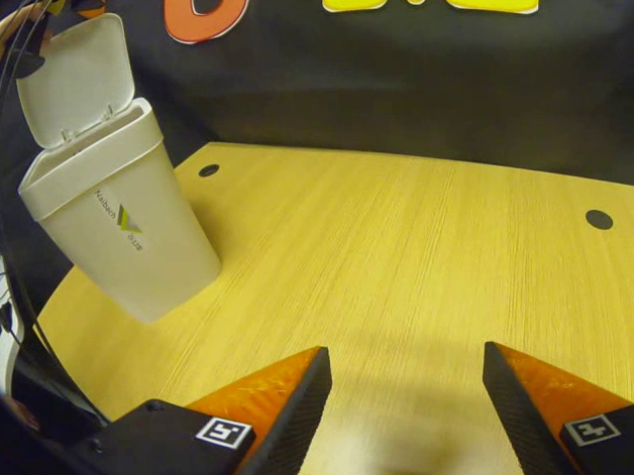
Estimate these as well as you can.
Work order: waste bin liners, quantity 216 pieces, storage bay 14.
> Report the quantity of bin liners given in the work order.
The work order lists 216 pieces.
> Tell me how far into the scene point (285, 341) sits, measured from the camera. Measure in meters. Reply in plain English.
I'd say 0.392m.
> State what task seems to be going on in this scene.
Possibly putting something in the bin
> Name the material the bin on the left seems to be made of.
Plastic
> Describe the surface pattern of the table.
The table has a light, yellowish wood-grain pattern with fine streaks.
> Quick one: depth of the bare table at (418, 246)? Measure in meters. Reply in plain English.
The camera is 0.460m from the bare table at (418, 246).
